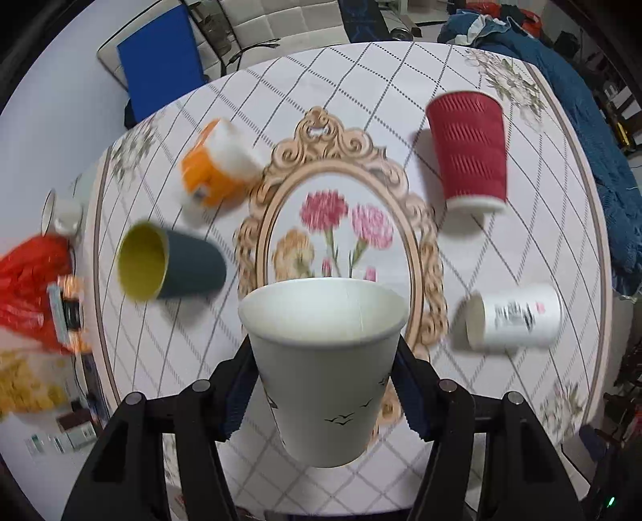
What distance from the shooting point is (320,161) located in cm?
24.9

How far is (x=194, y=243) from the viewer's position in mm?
197

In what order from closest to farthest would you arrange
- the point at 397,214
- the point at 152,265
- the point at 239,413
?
1. the point at 239,413
2. the point at 152,265
3. the point at 397,214

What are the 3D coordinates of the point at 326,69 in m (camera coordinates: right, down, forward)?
(0.006, -0.277, 0.252)

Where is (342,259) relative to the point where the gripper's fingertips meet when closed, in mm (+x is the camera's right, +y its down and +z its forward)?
(20, -48, 112)

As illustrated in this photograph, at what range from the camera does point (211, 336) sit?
0.854ft

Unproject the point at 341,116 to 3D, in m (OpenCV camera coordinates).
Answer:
(0.022, -0.184, 0.248)

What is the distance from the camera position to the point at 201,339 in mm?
262

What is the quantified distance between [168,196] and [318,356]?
319 millimetres

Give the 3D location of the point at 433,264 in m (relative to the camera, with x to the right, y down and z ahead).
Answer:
(0.111, -0.008, 0.230)

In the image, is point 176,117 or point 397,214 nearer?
point 397,214

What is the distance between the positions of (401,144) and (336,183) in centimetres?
8.8

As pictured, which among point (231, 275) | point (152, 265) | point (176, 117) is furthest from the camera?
point (176, 117)

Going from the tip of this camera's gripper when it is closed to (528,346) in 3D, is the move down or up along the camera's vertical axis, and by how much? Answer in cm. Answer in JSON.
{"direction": "down", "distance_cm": 3.4}

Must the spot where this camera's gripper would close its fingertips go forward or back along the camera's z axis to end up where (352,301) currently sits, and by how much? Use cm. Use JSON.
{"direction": "back", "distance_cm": 3.1}

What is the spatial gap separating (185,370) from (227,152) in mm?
262

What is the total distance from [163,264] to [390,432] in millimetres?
297

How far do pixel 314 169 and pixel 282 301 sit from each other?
0.640 ft

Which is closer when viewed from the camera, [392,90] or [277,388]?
[277,388]

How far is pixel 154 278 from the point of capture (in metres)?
0.190

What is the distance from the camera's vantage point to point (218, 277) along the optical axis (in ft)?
0.800

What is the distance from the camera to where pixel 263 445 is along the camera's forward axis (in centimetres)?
24.8

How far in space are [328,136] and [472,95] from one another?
0.542 feet

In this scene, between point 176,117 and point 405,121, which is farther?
point 176,117

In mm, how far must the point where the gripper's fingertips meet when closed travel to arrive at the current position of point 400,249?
142

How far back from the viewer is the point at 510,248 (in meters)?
0.217

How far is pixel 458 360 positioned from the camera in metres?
0.222
